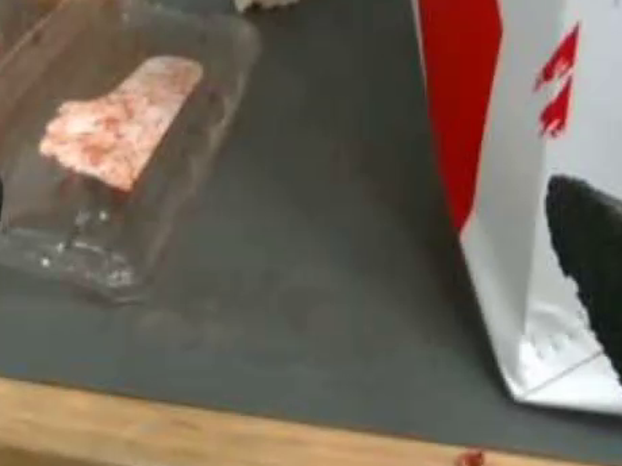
Along the viewing direction, how far away is the spot at (498, 192)?
[1] 10.4 centimetres [2] 5.2 centimetres [3] 21.0 centimetres
-> [3] 21.0 centimetres
So how far away from us is the tray @ (18, 115) in this picture?
[1] 185.3 centimetres [2] 103.8 centimetres [3] 32.6 centimetres [4] 58.1 centimetres
-> [3] 32.6 centimetres
Estimate how far from the lens the spot at (452, 29) is.
[1] 21.8 centimetres [2] 10.9 centimetres
-> [1] 21.8 centimetres
Tell me how far into the scene the spot at (546, 70) sits, measured from the camera.
[1] 33.5 centimetres [2] 18.3 centimetres
-> [2] 18.3 centimetres
Q: distance between the spot at (150, 318) and the tray @ (18, 115)?
[1] 14.2 centimetres [2] 3.7 centimetres [3] 7.2 centimetres [4] 1.9 centimetres
-> [1] 14.2 centimetres
